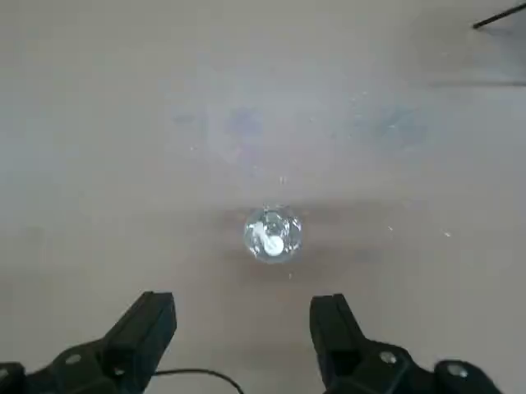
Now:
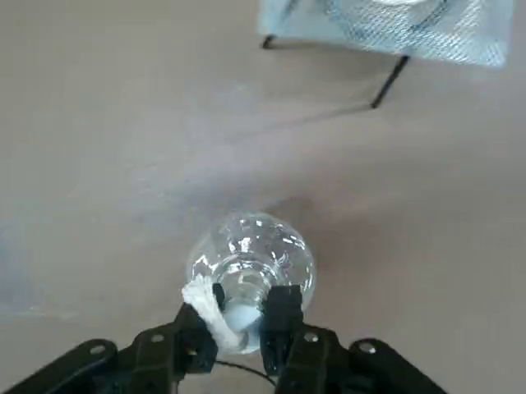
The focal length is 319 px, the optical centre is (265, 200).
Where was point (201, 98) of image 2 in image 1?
[422, 55]
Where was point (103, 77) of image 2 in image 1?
[360, 24]
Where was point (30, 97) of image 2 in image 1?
[307, 25]
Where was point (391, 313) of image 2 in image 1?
[504, 235]
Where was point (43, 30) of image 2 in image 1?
out of view
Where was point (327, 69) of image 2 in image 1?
[512, 56]
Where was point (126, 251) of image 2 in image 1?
[339, 147]
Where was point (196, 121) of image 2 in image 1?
[414, 70]
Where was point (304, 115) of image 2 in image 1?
[486, 84]
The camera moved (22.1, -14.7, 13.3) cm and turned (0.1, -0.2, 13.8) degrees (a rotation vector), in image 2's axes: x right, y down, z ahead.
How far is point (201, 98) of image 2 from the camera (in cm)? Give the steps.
Match in image 1: (422, 55)
Lens distortion: small
With the camera's turn undone = (422, 55) rotated by (-0.1, 0.2, -13.8) degrees = (384, 22)
Shift in x = 384 − 201 = 183 px
Pixels from centre = 384 − 265 = 119 px
Depth = (focal length × move right − pixels from centre × move ahead) ÷ shift = (319 × 22.1 − 119 × 13.3) ÷ 183 = (7049.9 − 1582.7) ÷ 183 = 5467.2 ÷ 183 = 29.9 cm
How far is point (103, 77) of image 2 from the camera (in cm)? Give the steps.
Match in image 1: (360, 24)
Lens distortion: small
With the camera's turn undone = (360, 24) rotated by (-0.1, 0.2, -13.8) degrees = (316, 7)
Shift in x = 316 − 103 = 213 px
Pixels from centre = 316 − 265 = 51 px
Depth = (focal length × move right − pixels from centre × move ahead) ÷ shift = (319 × 22.1 − 51 × 13.3) ÷ 213 = (7049.9 − 678.3) ÷ 213 = 6371.6 ÷ 213 = 29.9 cm
